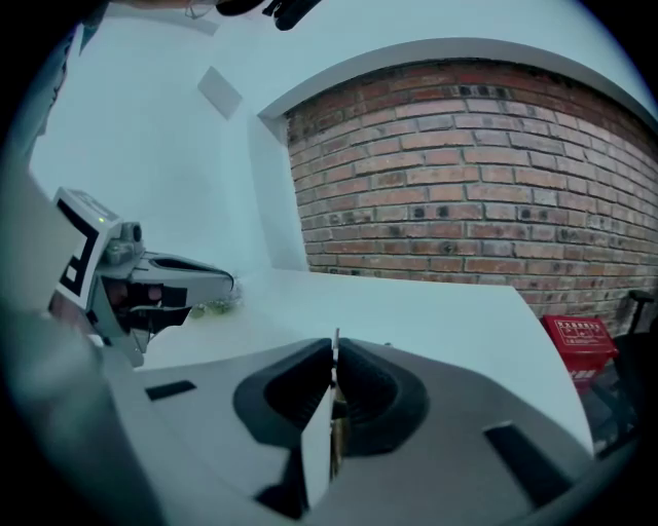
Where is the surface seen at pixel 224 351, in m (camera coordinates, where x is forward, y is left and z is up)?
(0.217, 0.187, -0.157)

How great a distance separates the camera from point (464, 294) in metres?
0.27

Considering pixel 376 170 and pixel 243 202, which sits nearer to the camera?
pixel 376 170

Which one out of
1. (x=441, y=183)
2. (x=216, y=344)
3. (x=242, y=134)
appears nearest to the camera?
(x=216, y=344)

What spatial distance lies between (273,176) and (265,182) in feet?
0.18

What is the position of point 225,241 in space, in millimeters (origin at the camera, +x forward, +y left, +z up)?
(588, 454, 83)

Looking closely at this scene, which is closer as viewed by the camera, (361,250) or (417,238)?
(417,238)

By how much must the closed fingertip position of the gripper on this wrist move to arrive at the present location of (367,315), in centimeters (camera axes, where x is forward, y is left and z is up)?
(16.7, -7.2, -4.7)

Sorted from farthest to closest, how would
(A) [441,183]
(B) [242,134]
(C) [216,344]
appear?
(B) [242,134]
(A) [441,183]
(C) [216,344]

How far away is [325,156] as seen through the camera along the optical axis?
1.831ft

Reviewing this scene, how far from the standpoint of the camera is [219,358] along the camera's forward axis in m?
0.20

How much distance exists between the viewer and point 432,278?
511 millimetres

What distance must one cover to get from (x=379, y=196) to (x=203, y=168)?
0.71m

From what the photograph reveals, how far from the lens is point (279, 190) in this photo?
2.053ft

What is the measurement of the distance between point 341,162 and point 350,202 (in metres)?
0.16

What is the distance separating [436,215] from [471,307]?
33.5cm

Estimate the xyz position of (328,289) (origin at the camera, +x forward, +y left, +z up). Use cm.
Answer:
(40.0, 0.9, -7.2)

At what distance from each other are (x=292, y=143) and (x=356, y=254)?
0.59 m

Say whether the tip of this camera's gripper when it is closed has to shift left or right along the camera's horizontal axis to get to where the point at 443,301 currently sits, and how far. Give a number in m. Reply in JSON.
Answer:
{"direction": "right", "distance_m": 0.226}

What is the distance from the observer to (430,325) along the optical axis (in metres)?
0.22

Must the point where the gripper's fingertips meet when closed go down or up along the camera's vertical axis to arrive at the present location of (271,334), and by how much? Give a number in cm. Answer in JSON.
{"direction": "down", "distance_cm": 8.0}

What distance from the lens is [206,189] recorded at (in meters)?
0.50

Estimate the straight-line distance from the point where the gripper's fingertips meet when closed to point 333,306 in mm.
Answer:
220

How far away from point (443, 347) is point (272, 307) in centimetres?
33.9

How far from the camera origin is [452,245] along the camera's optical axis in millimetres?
445

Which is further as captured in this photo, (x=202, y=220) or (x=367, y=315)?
(x=202, y=220)

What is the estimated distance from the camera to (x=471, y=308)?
221mm
